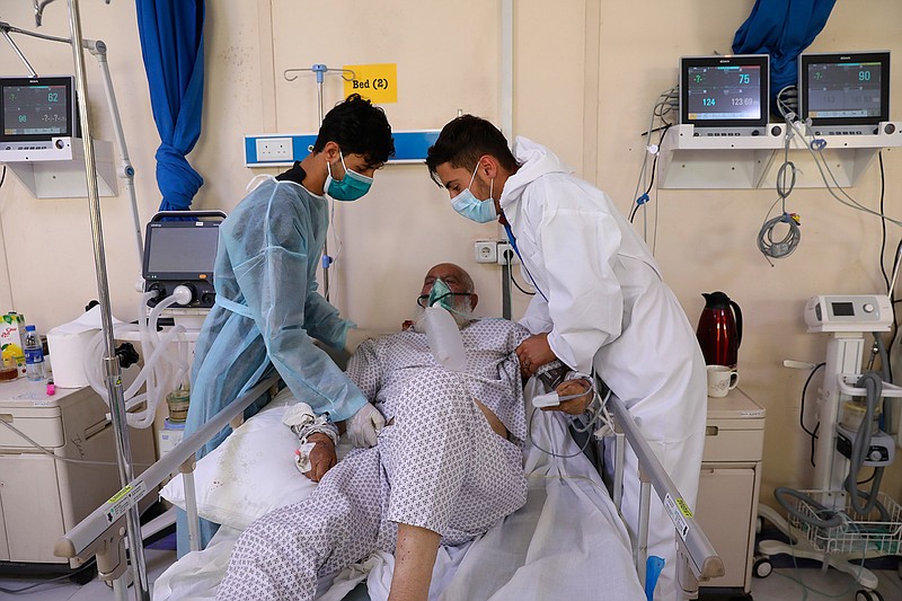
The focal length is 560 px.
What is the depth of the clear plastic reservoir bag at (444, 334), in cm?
183.3
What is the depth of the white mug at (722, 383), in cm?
196.9
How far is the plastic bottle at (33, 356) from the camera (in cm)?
222.9
